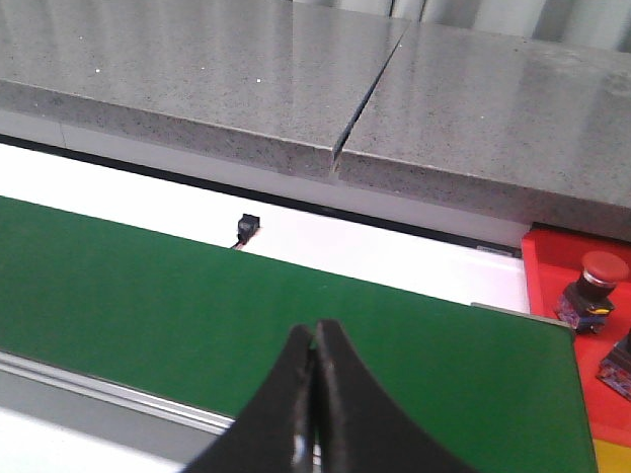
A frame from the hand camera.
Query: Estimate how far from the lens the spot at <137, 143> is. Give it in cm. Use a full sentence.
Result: From the lens, the spot at <137, 143> is about 61.8 cm away.
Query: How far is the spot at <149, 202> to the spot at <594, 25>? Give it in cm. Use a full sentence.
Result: The distance of the spot at <149, 202> from the spot at <594, 25> is about 93.5 cm.
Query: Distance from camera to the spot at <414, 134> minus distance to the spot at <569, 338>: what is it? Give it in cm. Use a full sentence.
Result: In this image, the spot at <414, 134> is behind the spot at <569, 338> by roughly 20.1 cm.
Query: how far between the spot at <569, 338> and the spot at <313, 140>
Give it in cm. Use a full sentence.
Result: Between the spot at <569, 338> and the spot at <313, 140>, the distance is 31.2 cm.
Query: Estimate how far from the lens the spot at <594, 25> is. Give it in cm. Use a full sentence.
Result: The distance between the lens and the spot at <594, 25> is 99.9 cm.
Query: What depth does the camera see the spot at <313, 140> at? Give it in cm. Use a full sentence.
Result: Seen from the camera, the spot at <313, 140> lies at a depth of 54.6 cm.
